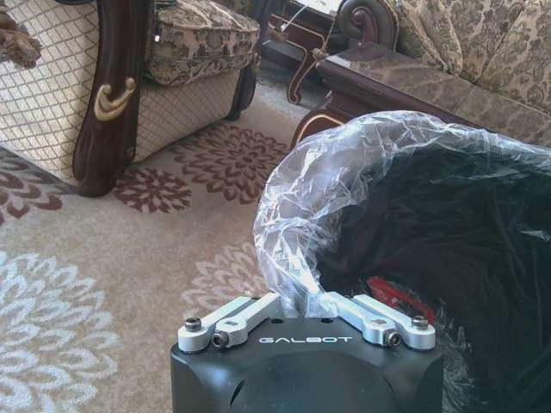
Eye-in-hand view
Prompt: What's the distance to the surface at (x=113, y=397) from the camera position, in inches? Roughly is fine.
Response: 21 inches

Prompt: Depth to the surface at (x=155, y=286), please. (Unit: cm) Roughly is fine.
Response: 72 centimetres

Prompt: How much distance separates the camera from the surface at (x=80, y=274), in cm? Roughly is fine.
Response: 68 centimetres

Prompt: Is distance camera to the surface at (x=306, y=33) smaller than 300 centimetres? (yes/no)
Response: yes

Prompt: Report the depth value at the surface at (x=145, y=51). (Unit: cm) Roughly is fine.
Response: 76 centimetres

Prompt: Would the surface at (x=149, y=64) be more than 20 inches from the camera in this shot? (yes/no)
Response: yes

